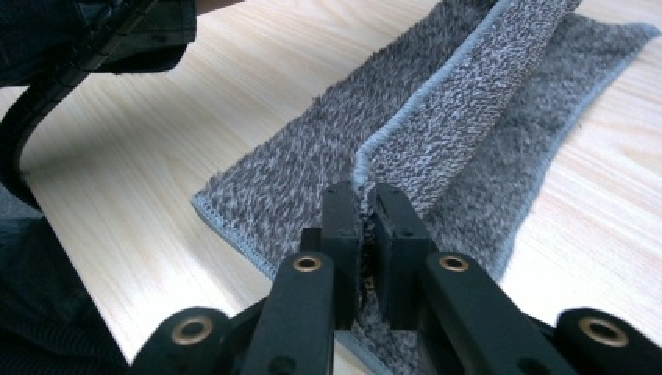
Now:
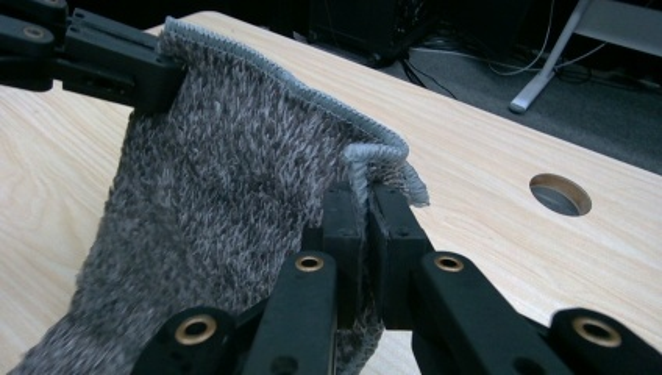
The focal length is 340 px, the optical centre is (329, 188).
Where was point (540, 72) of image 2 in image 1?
out of view
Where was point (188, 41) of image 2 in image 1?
moved
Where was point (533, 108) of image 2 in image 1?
out of view
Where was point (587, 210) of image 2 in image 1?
out of view
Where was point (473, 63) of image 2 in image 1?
out of view
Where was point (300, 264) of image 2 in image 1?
on the gripper
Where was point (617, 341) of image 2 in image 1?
on the gripper
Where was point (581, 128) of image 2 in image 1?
out of view
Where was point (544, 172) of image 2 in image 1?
out of view
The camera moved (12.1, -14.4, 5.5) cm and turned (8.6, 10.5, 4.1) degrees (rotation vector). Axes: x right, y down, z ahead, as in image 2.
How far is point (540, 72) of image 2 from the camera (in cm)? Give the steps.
Same point in image 1: out of view, so can't triangulate
Estimated depth ≈ 163.8 cm
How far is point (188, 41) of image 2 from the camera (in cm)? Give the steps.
Same point in image 1: it moved, so can't triangulate
Estimated depth ≈ 12.4 cm
